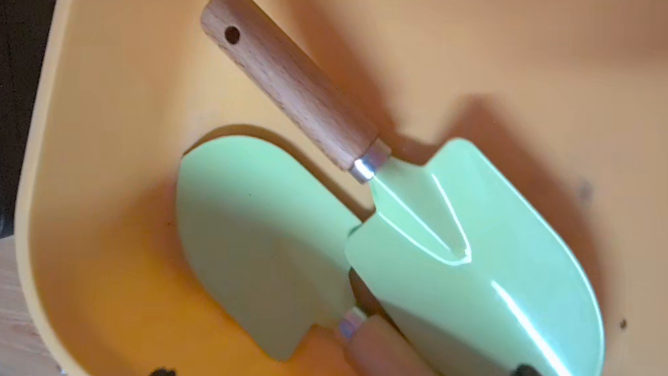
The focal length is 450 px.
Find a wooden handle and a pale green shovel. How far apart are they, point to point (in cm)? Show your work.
Wooden handle: at (238, 26), depth ≈ 17.0 cm
Pale green shovel: at (469, 268), depth ≈ 17.4 cm
Difference across the image ≈ 12.4 cm
Depth difference = 17.4 - 17.0 = 0.4 cm
Straight-line distance = √(difference across the image² + depth difference²) = √(12.4² + 0.4²) = 12.4 cm
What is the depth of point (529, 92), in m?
0.16
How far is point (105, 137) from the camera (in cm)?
18.3
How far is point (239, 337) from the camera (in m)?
0.20
